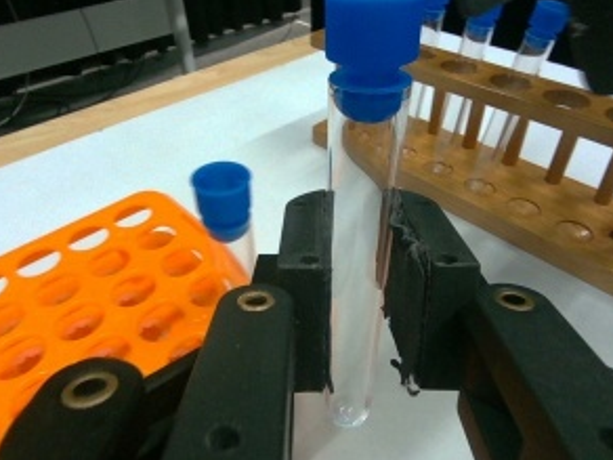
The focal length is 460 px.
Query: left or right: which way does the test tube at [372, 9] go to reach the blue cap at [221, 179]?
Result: left
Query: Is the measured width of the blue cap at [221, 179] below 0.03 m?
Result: yes
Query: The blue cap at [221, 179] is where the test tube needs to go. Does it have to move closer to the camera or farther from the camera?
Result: farther
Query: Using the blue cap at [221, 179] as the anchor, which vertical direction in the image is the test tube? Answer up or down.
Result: up
